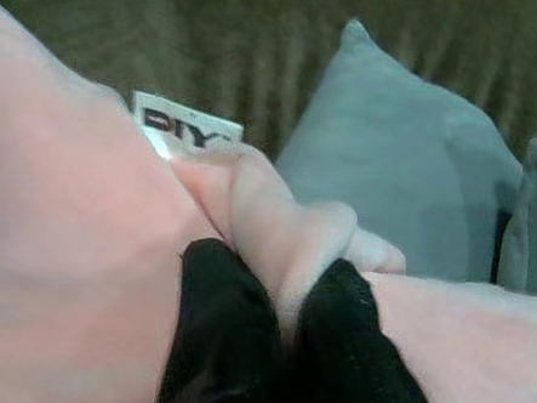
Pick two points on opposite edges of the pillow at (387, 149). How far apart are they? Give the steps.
Real span ≈ 16.6 cm
Opposite edges: (311, 100), (502, 225)
Apparent span = √((502 - 311)² + (225 - 100)²) = 228 px
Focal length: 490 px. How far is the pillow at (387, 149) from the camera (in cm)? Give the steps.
Depth = focal length × real span / apparent span = 490 × 16.6 / 228 = 35.7 cm
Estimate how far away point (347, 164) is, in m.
0.359
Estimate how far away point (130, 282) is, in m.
0.104
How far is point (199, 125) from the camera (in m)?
0.412
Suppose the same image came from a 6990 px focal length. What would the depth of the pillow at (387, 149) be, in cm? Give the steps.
Depth = focal length × real span / apparent span = 6990 × 16.6 / 228 = 508.9 cm
